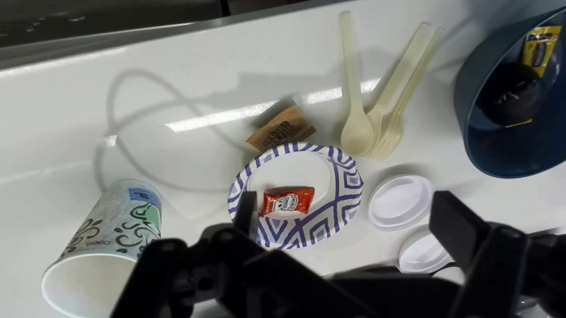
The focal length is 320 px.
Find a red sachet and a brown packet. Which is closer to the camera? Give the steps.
Red sachet: at (292, 200), depth ≈ 40.4 cm
Brown packet: at (288, 128), depth ≈ 33.9 cm
Comparison: 33.9 < 40.4
Closer to the camera: brown packet
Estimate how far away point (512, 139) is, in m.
0.391
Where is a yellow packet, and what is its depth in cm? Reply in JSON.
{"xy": [543, 35], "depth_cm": 32.4}
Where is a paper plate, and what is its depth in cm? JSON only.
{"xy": [321, 169], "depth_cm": 39.2}
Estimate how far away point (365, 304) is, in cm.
7.6
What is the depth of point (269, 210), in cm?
39.5
